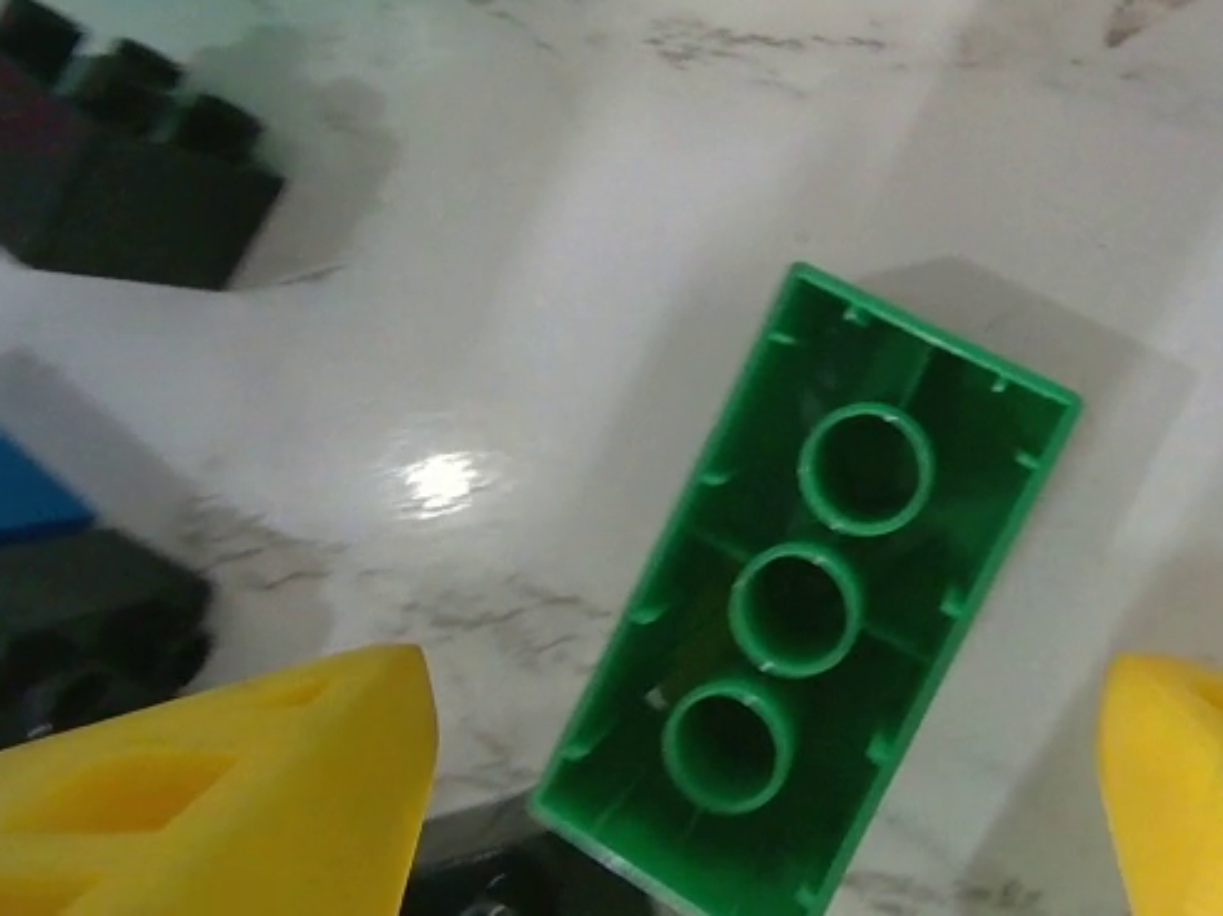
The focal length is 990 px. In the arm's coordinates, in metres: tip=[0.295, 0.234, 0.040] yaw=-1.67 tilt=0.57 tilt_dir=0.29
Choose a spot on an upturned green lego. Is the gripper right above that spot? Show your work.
Upturned green lego: at (812, 592)
Spot straight below the gripper: (780, 689)
Offset right in the image ≈ 0.001 m
Offset up in the image ≈ 0.007 m
Image right, in the arm's axes = (cos(yaw), sin(yaw)) = (cos(-1.67), sin(-1.67)) = (-0.099, -0.995)
Image up, in the arm's axes = (-sin(yaw), cos(yaw)) = (0.995, -0.099)
Move = offset right * image right + offset up * image up = 0.001 * (-0.099, -0.995) + 0.007 * (0.995, -0.099) = (0.007, -0.002) m
New position = tip + move = (0.295, 0.234) + (0.007, -0.002) = (0.302, 0.232) m
Length of the move = sqrt(0.007^2 + (-0.002)^2) = 0.007 m
Lined up (within 0.02 m)? 0.007 < 0.02, so yes
